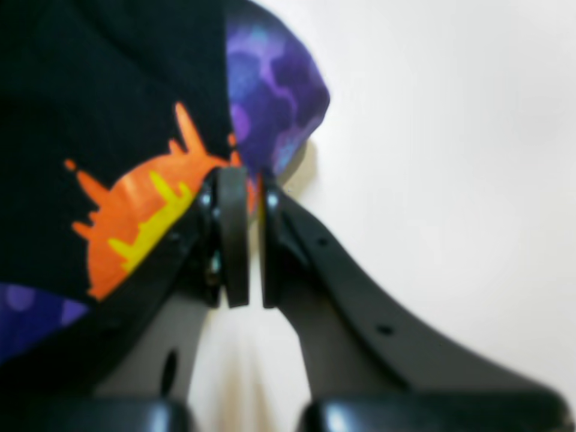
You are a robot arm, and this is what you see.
Looking at this photo, what's the depth of the spot at pixel 419,198 (cm)?
=> 24.3 cm
How far would I have to move to get from the spot at pixel 543,273 to the spot at pixel 317,263 in a straight line (cm)?
=> 23.6 cm
Is it the spot at pixel 543,273 or the spot at pixel 392,312 that's closer to the camera?
=> the spot at pixel 392,312
How far is the spot at pixel 548,264 from where the picture was taken (cm)?
=> 24.3 cm
Which one is farther, camera-wise: the spot at pixel 474,305 or the spot at pixel 317,263?
=> the spot at pixel 474,305
Is the spot at pixel 523,189 less than 60 cm away from where the picture was taken?
=> yep
dist the spot at pixel 392,312 to the spot at pixel 419,198 (cm)?
=> 19.6 cm
